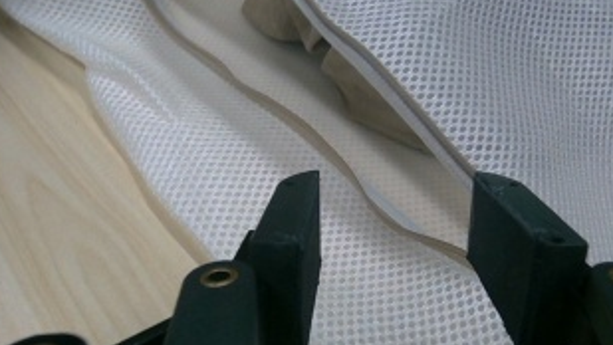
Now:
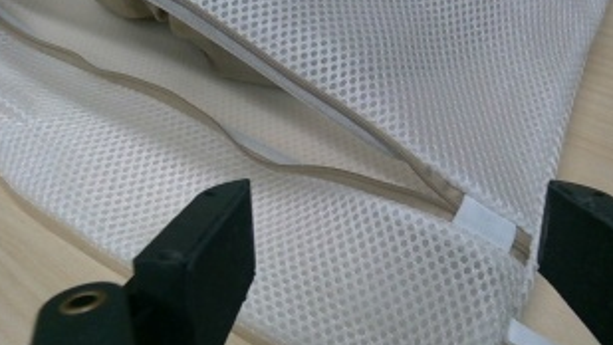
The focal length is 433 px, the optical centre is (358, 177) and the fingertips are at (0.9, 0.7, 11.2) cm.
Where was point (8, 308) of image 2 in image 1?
[126, 306]
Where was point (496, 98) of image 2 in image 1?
out of view
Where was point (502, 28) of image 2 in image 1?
out of view
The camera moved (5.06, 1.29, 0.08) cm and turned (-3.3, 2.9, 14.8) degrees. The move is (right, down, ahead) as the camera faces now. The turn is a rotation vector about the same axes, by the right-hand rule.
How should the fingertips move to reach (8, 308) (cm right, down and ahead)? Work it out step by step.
In image 1: (126, 306)
Lens distortion: small
Without the rotation = (126, 306) rotated by (3.3, -2.9, -14.8) degrees = (140, 340)
Disparity in x = 140 - 8 = 132 px
Pixels from centre = 140 - 358 = -218 px
Depth = (focal length * move right - pixels from centre * move ahead) / disparity = (433 * 5.06 - (-218) * 0.08) / 132 = (2190.98 - (-17.44)) / 132 = 2208.42 / 132 = 16.7 cm
Right of the camera = (x - centre x) * depth / focal length = (8 - 358) * 16.7 / 433 = -13.5 cm
Down from the camera = (y - centre y) * depth / focal length = (308 - 177) * 16.7 / 433 = 5.1 cm
Offset = (right, down, depth) - fingertips = (-13.5, 5.1, 16.7) - (0.9, 0.7, 11.2) = (-14.4, 4.4, 5.5) cm
Would the fingertips close on that exact spot? no
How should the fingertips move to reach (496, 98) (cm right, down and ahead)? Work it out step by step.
In image 1: out of view, so can't triangulate
Depth ≈ 21.6 cm
Right of the camera = (x - centre x) * depth / focal length = (496 - 358) * 21.6 / 433 = 6.9 cm
Down from the camera = (y - centre y) * depth / focal length = (98 - 177) * 21.6 / 433 = -3.9 cm
Offset = (right, down, depth) - fingertips = (6.9, -3.9, 21.6) - (0.9, 0.7, 11.2) = (6.0, -4.6, 10.4) cm
Would the fingertips close on that exact spot? no
